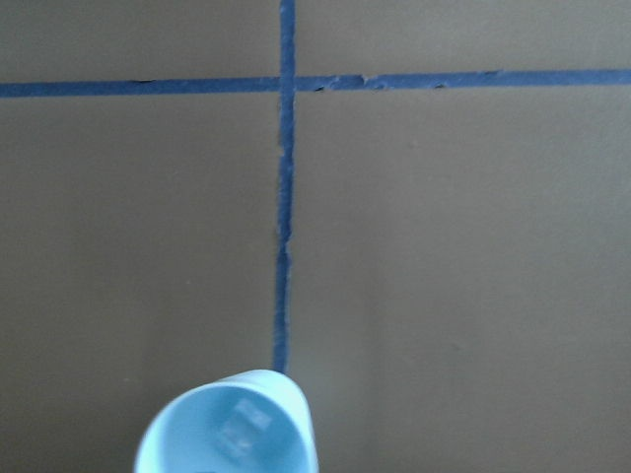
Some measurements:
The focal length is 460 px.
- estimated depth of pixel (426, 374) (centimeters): 27.5
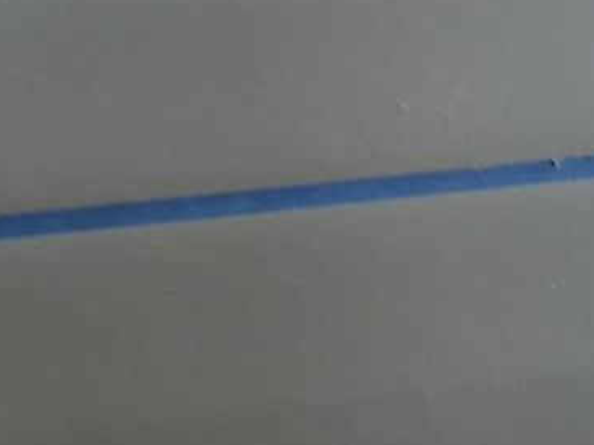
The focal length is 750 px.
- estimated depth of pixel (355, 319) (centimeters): 29.6
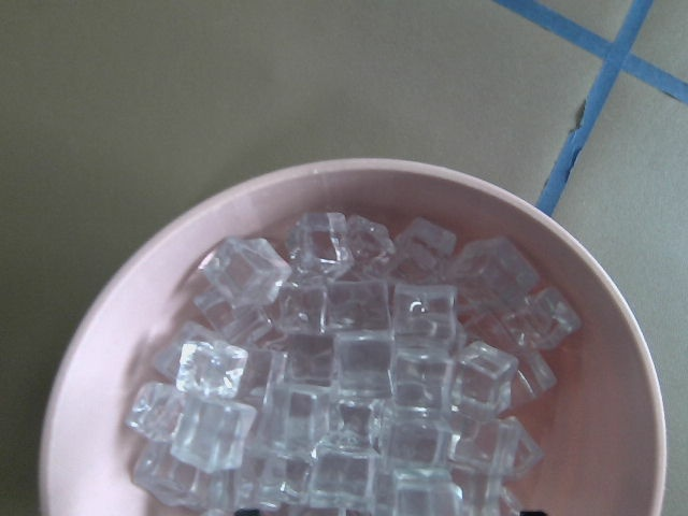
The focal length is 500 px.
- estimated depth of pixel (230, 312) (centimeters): 19.6
